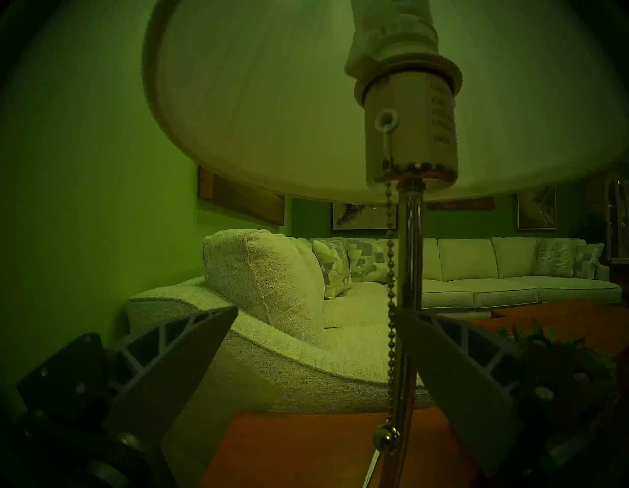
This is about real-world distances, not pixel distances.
How much distance lies between the spot at (437, 209) and the spot at (373, 371), point to point? A rough figure will do. approx 2.75 metres
How far off is the spot at (373, 371) from whoever took this picture? A rough figure will do. About 0.46 metres from the camera.
Camera distance of the spot at (123, 333)? A rough figure will do. About 0.44 metres.
Between the spot at (468, 210) and the spot at (387, 471), which is nearer the lens? I'd say the spot at (387, 471).
How far off is the spot at (431, 84) from whoever took this picture? A rough figure will do. It's 0.10 metres away.
Tell me the distance from the camera to the spot at (519, 257). A rough figure will do. Somewhere near 2.40 metres.
Please determine how far apart the spot at (123, 333) and the spot at (431, 84) are. A rough figure will do. 0.63 metres or so.
At what distance from the camera does the spot at (437, 209) appear? A rough figure will do. Looks like 2.76 metres.
